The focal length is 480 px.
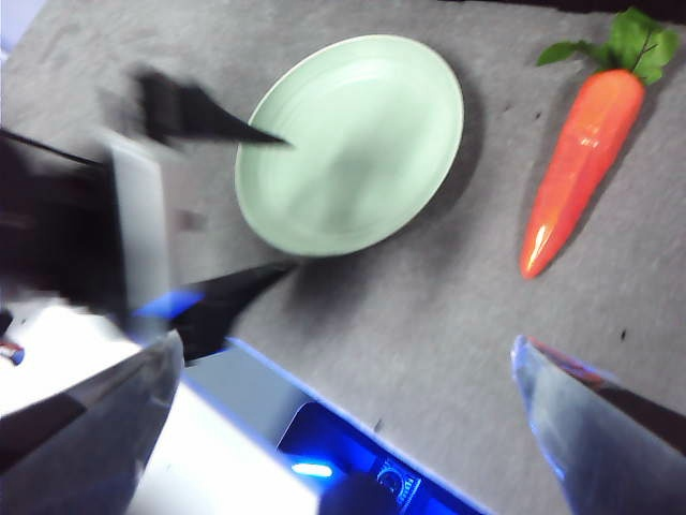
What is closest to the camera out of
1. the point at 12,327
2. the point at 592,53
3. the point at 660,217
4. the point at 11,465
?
the point at 11,465

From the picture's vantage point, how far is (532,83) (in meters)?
0.368

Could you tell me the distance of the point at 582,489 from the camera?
10.3cm

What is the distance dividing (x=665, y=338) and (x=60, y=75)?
72.5 centimetres

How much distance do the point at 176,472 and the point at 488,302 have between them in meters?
0.268

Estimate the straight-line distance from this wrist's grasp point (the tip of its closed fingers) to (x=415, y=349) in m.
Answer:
0.210

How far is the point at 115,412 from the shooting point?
98mm

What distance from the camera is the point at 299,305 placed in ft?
1.258

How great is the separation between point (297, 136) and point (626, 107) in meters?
0.262

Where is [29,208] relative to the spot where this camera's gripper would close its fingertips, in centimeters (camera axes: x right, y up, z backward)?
(-14.5, 4.7, -8.5)

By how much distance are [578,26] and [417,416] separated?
0.313 meters

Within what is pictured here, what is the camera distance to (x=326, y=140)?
0.427 meters

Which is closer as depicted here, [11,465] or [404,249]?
[11,465]

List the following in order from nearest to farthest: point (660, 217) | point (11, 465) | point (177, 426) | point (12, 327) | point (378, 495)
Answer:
point (11, 465) → point (378, 495) → point (660, 217) → point (177, 426) → point (12, 327)

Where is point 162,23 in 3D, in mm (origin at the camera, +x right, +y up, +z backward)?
(-228, 281, -585)

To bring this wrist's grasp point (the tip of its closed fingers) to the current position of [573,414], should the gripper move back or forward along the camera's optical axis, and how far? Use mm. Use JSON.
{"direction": "back", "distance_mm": 28}

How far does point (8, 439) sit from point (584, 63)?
397 mm

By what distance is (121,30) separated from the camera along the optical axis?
616mm

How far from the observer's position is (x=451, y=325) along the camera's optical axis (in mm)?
330

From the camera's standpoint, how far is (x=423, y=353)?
332 millimetres

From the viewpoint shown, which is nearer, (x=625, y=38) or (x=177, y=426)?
(x=625, y=38)

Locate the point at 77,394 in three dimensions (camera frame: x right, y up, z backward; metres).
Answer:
(-0.053, -0.027, -0.094)

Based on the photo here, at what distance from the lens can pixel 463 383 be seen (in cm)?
31.5

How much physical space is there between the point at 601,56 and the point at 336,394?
0.295 m

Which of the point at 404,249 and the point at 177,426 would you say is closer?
the point at 404,249

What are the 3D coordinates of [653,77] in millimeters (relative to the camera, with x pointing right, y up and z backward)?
(193, 114, -311)

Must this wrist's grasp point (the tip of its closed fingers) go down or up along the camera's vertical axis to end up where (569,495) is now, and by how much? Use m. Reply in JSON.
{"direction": "down", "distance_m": 0.027}
